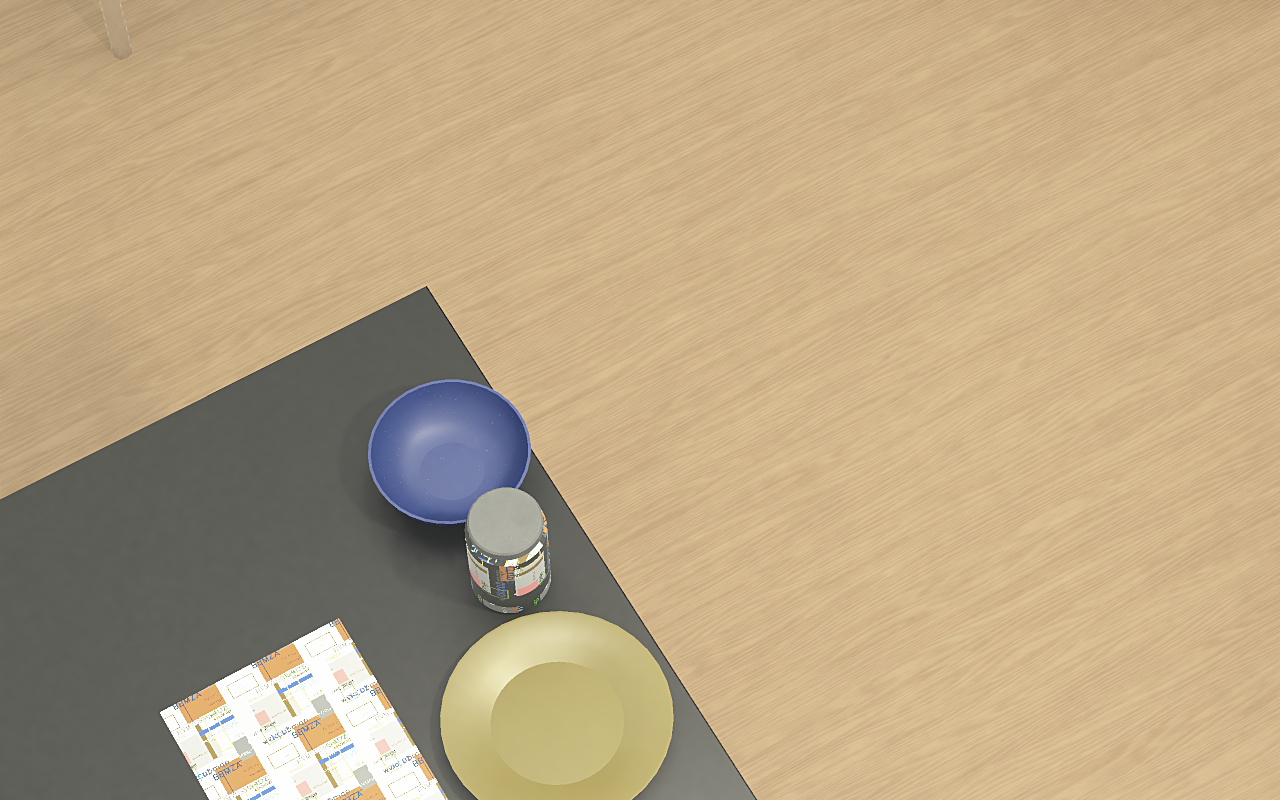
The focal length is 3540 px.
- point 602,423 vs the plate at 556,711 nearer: the plate at 556,711
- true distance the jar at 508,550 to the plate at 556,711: 0.19 metres
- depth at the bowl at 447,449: 3.80 metres
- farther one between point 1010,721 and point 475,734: point 1010,721
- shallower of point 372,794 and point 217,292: point 372,794
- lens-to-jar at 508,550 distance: 3.59 metres
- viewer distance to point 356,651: 3.69 metres
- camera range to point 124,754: 3.64 metres
